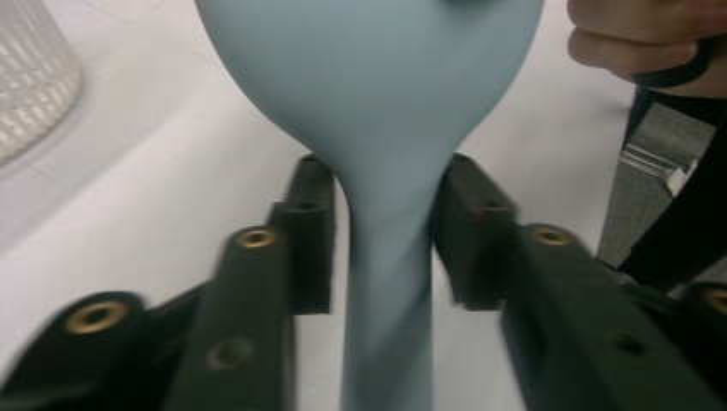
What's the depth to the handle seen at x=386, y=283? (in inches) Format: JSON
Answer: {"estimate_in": 3.6}
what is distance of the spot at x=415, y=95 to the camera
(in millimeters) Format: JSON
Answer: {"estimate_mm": 82}
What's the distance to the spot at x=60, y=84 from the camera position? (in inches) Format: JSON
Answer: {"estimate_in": 8.3}
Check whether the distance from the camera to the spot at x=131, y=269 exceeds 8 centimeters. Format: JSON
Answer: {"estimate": true}
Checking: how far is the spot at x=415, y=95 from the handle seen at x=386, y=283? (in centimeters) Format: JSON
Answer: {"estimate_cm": 4.5}
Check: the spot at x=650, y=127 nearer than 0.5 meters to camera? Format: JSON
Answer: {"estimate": false}
